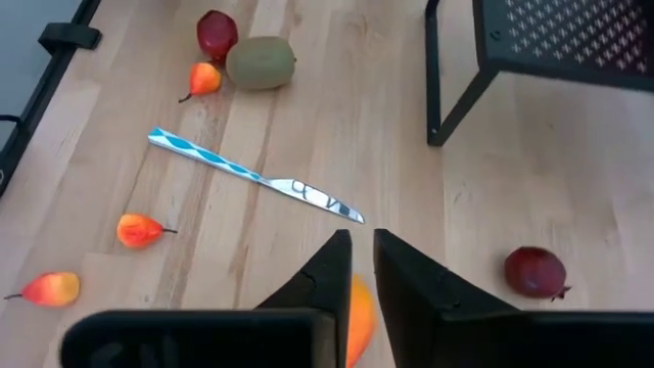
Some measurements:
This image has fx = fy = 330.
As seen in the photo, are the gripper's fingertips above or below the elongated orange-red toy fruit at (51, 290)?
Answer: In the photo, the gripper's fingertips are above the elongated orange-red toy fruit at (51, 290).
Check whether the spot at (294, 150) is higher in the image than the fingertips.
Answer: Yes.
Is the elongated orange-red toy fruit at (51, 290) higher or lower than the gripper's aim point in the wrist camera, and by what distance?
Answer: The elongated orange-red toy fruit at (51, 290) is 11.1 centimeters down.
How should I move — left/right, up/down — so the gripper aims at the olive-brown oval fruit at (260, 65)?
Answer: 8.2 centimeters to the left and 5.2 centimeters up to line up with the olive-brown oval fruit at (260, 65).
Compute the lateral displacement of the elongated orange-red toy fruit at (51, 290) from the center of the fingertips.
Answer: Around 22.9 centimeters to the left.
